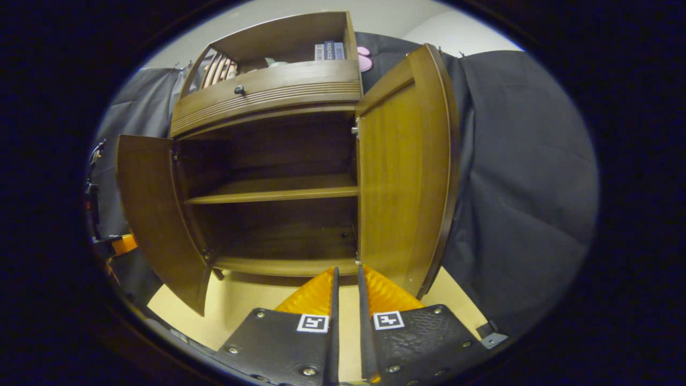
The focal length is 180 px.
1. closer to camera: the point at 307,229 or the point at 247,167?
The point at 247,167
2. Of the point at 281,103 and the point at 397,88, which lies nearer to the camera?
The point at 397,88
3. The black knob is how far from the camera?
219 mm
